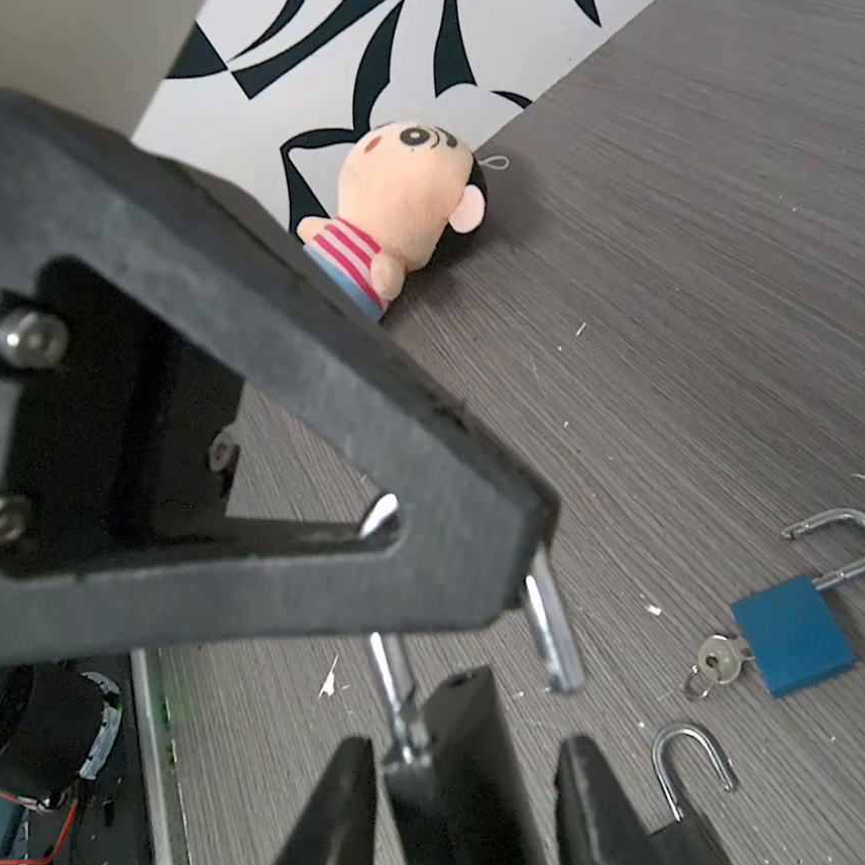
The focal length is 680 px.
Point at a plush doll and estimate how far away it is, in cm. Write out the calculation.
Location: (408, 182)
Edges: (348, 157), (433, 248)
Apparent size = √((433 − 348)² + (248 − 157)²) = 125 px
True size ≈ 9.0 cm
Distance from the camera = focal length × true size / apparent size = 680 × 9.0 / 125 = 49.0 cm
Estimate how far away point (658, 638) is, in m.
0.31
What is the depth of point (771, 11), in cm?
54.7
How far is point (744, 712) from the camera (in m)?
0.28
